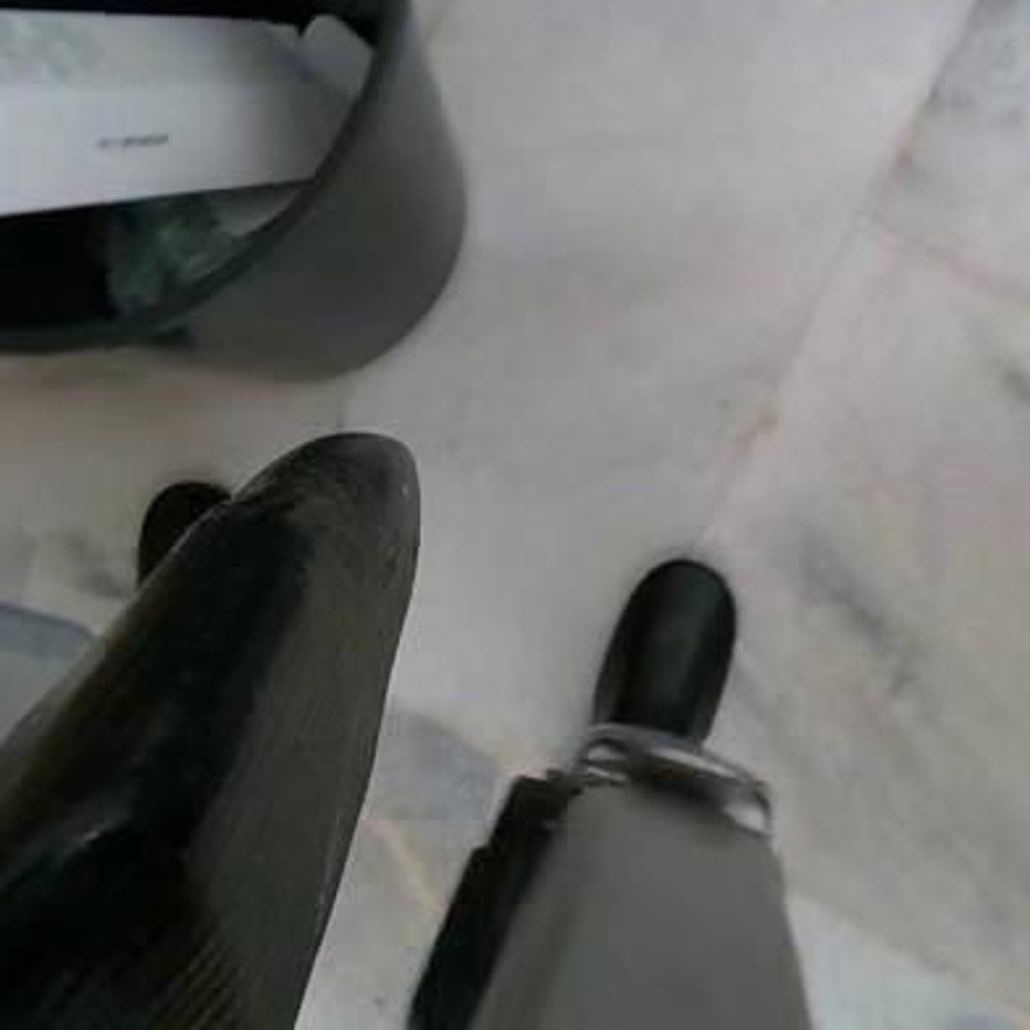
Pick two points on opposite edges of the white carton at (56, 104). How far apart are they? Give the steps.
Actual size ≈ 9.1 cm
Opposite edges: (53, 207), (60, 13)
Size in pixels = √((60 - 53)² + (207 - 13)²) = 194 px
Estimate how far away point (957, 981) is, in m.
0.609
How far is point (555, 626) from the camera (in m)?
0.646
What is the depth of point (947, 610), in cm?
63.2
